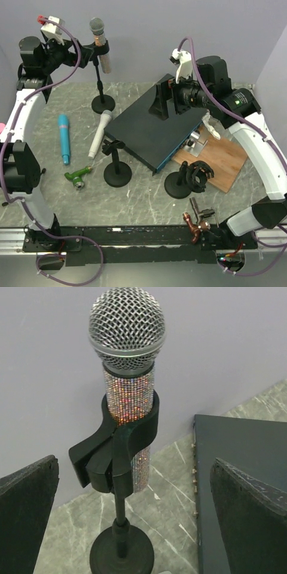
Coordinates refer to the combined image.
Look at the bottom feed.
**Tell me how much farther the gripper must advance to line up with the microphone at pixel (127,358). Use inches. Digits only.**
2.3

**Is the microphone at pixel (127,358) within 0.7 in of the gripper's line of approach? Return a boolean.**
False

